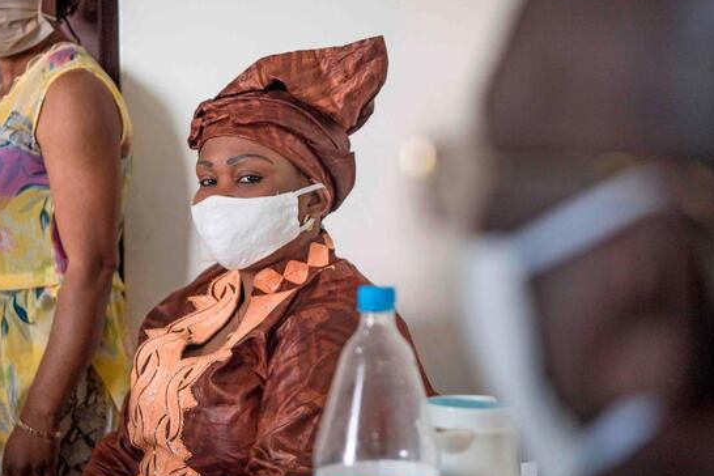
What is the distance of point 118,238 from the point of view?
1.48m

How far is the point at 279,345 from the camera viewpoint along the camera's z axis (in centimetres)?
122

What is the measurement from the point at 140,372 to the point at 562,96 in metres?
0.79

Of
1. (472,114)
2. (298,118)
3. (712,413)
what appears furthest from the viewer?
(298,118)

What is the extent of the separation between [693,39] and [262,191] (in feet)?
2.14

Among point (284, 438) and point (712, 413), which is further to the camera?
point (284, 438)

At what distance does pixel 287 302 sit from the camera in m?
1.24

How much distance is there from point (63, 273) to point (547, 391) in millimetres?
895

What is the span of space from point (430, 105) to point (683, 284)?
480mm

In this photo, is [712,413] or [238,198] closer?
[712,413]

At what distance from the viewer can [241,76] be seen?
4.38 ft

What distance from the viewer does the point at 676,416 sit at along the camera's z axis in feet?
2.58

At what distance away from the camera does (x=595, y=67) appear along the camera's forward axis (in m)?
0.83

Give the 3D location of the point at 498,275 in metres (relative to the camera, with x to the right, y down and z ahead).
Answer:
(0.15, 0.04, 0.95)

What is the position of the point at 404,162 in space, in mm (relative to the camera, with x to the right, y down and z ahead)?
(64, -101, 1207)

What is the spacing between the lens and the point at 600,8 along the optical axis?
32.2 inches

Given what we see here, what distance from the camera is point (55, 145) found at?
4.76 feet

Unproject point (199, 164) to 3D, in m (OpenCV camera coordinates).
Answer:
(-0.23, -0.11, 1.32)

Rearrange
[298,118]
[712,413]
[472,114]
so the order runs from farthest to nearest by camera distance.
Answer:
[298,118], [472,114], [712,413]

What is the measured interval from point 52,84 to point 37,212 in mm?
210

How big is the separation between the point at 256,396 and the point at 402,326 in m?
0.23

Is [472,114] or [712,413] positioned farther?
[472,114]

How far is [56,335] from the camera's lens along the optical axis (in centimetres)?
147
